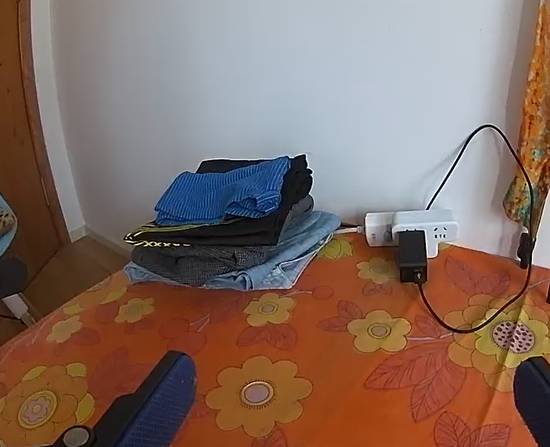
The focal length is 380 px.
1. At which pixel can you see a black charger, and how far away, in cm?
[412, 235], 50.7 cm
